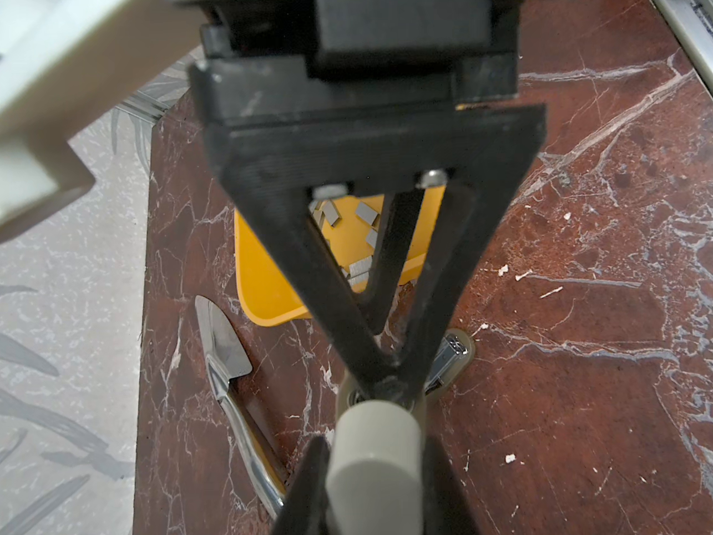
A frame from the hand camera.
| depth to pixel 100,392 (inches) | 23 |
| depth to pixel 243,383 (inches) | 17 |
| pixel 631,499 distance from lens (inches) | 8 |
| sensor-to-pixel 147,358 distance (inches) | 23 |
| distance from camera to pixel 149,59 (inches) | 4 |
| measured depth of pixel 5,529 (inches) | 19 |
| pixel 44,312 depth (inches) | 22 |
